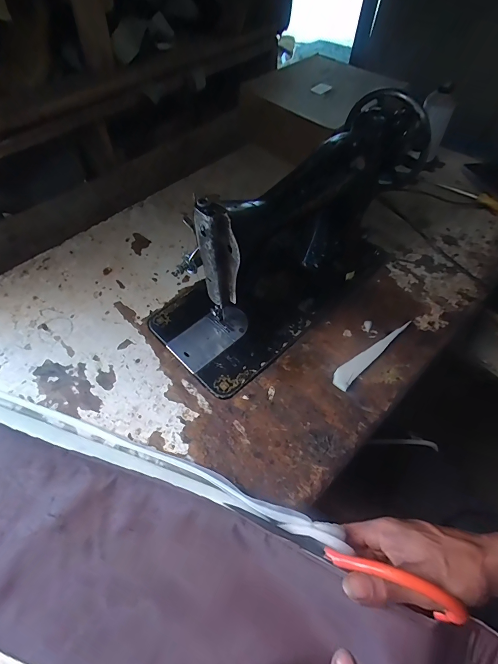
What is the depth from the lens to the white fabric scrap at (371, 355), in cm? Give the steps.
Opposite edges: (409, 320), (342, 391)
Real size parallel to the image plane ≈ 13.2 cm
Size in pixels = √((409 − 342)² + (391 − 320)²) = 98 px
Focal length ≈ 330 px
Distance = focal length × real size ÷ size in pixels = 330 × 13.2 ÷ 98 = 44.4 cm
